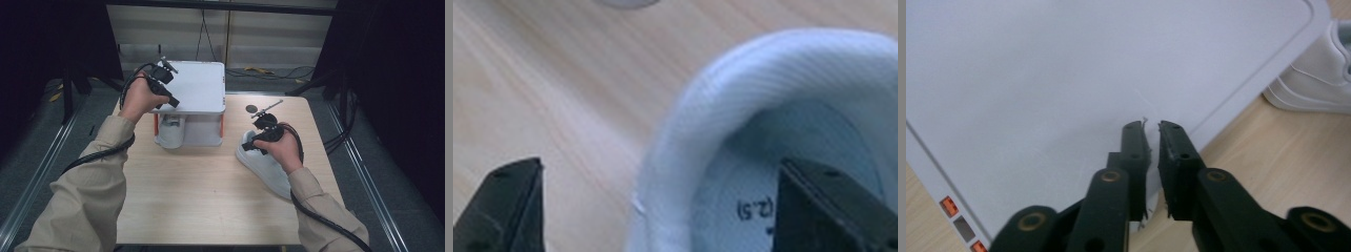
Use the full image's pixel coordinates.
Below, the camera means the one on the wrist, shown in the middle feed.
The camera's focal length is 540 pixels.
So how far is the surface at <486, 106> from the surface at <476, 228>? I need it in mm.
155 mm
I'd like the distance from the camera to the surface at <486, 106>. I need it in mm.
221 mm
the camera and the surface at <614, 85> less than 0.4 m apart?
yes
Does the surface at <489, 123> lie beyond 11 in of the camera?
no
